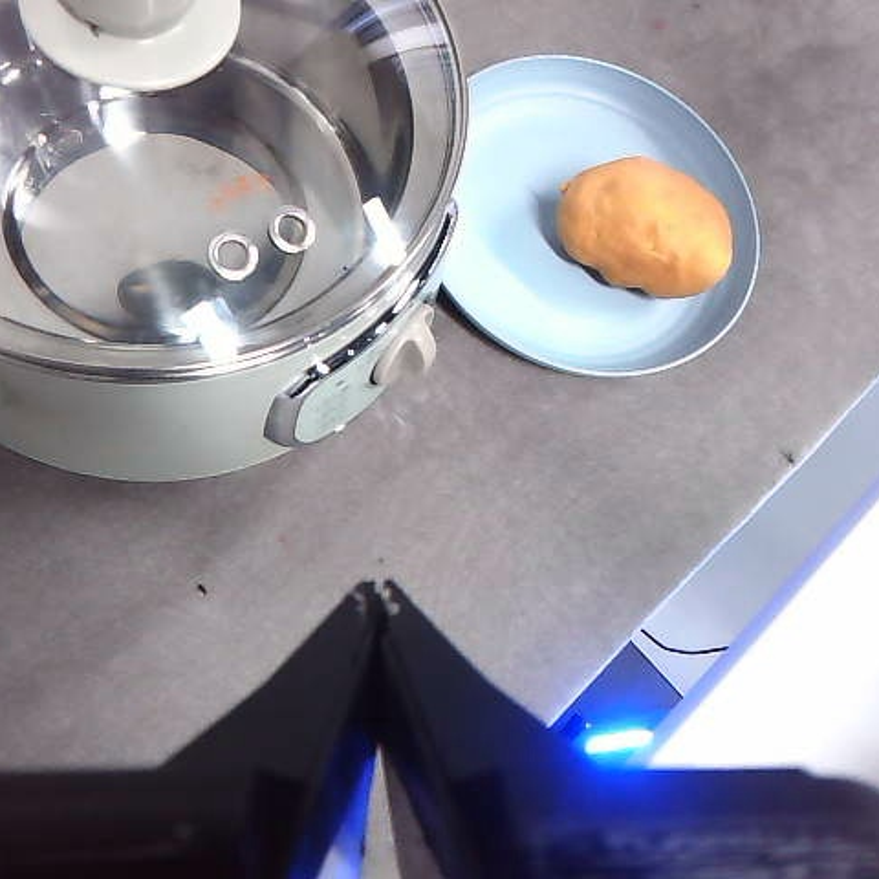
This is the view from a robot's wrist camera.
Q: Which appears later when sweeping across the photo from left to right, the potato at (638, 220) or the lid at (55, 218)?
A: the potato
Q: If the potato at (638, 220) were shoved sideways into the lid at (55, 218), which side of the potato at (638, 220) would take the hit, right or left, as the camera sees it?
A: left
